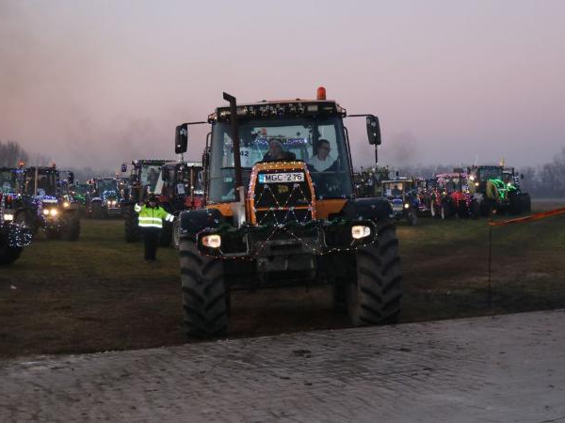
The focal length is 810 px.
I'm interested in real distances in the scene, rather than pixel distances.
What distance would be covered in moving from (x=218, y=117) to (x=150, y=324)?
9.24ft

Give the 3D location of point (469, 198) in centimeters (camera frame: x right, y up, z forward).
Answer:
(900, 61, 3916)

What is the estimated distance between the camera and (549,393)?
602cm

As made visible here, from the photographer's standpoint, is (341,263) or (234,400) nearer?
(234,400)

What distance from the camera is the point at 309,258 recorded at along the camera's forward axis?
8.91 metres

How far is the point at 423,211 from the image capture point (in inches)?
1641

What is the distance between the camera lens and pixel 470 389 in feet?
20.2

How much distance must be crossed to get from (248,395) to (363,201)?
4078 millimetres

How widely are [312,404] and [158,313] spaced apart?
5.76 meters

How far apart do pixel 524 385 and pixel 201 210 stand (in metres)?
4.66

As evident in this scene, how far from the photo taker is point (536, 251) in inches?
839

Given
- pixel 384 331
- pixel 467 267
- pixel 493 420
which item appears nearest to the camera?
pixel 493 420

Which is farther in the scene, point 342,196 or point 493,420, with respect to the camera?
point 342,196

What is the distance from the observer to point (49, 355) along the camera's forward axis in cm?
790

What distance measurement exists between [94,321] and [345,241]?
148 inches

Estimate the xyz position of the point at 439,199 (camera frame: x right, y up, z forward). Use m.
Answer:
(7.84, 0.59, 40.64)

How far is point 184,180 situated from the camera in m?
25.8

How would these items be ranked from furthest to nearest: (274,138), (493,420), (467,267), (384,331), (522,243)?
(522,243)
(467,267)
(274,138)
(384,331)
(493,420)

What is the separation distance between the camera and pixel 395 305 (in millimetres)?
9174

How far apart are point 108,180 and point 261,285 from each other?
46445mm

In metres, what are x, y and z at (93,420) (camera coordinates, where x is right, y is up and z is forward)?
(-1.30, -1.44, 5.53)

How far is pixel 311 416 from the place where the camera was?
5.52m

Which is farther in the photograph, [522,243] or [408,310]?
[522,243]
